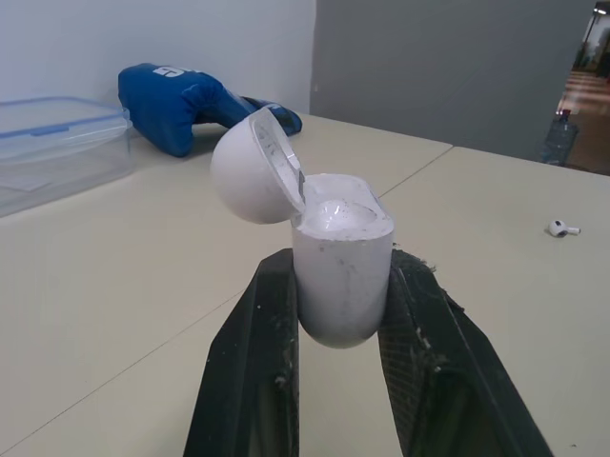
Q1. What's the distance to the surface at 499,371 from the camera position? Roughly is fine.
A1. 6 cm

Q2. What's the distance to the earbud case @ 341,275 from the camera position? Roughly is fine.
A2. 7 cm

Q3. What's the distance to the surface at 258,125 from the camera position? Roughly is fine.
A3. 7 cm

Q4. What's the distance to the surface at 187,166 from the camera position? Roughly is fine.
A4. 51 cm

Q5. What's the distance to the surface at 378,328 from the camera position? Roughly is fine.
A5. 8 cm

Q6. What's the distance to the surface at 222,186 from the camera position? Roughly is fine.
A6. 7 cm

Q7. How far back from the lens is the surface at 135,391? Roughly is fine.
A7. 20 cm

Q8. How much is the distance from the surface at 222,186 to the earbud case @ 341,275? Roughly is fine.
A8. 3 cm

